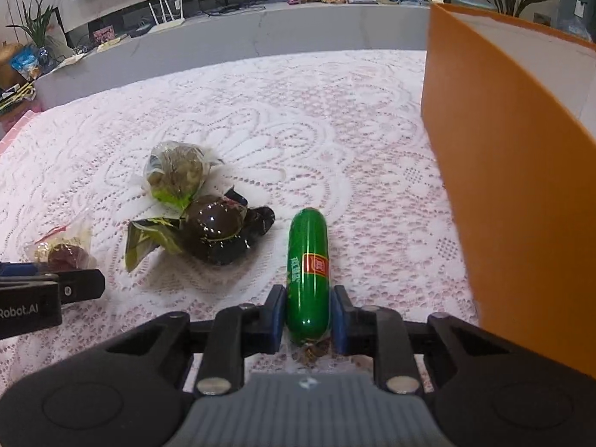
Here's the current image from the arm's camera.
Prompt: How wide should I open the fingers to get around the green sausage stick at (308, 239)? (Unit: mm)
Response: 19 millimeters

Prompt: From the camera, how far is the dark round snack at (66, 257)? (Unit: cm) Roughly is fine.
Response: 16 centimeters

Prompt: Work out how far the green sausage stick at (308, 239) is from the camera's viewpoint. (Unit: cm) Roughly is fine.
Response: 16 centimeters

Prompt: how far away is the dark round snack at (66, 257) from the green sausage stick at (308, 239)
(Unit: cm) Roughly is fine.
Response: 15 centimeters

